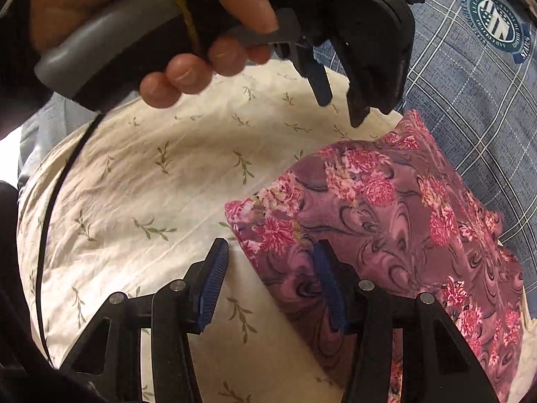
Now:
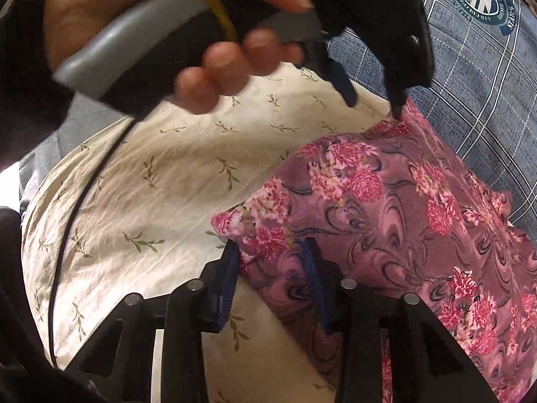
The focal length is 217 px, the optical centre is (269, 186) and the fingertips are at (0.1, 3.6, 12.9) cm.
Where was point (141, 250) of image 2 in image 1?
[150, 237]
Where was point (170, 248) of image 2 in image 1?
[182, 237]
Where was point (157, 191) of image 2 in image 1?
[170, 178]
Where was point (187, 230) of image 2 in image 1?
[200, 220]
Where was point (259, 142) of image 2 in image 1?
[274, 139]
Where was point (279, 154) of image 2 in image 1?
[293, 153]
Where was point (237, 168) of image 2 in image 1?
[253, 163]
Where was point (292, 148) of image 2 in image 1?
[306, 148]
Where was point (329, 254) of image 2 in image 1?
[341, 254]
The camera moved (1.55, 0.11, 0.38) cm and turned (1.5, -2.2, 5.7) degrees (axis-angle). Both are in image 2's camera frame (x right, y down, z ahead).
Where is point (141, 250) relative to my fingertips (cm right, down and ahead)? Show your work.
Same point in image 1: (150, 237)
Lens distortion: too large to triangulate
Depth by eye ≈ 11.0 cm
Right of the camera ≈ -7.8 cm
Down from the camera ≈ 3.9 cm
Offset = (right, down, depth) − fingertips = (-7.8, 3.9, 11.0) − (0.1, 3.6, 12.9) = (-7.9, 0.3, -1.9) cm
Between the fingers? no
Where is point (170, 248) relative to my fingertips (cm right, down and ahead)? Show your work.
Same point in image 1: (182, 237)
Lens distortion: too large to triangulate
Depth by eye ≈ 11.4 cm
Right of the camera ≈ -5.8 cm
Down from the camera ≈ 3.6 cm
Offset = (right, down, depth) − fingertips = (-5.8, 3.6, 11.4) − (0.1, 3.6, 12.9) = (-5.9, 0.0, -1.5) cm
Between the fingers? no
